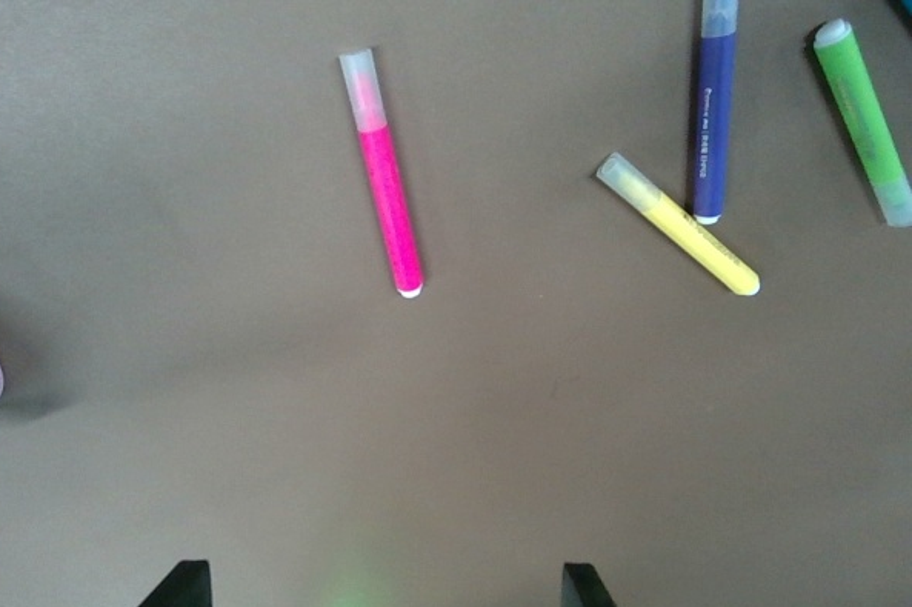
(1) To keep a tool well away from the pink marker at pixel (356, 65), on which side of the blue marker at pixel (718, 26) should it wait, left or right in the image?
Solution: right
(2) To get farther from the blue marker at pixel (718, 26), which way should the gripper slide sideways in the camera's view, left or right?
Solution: left
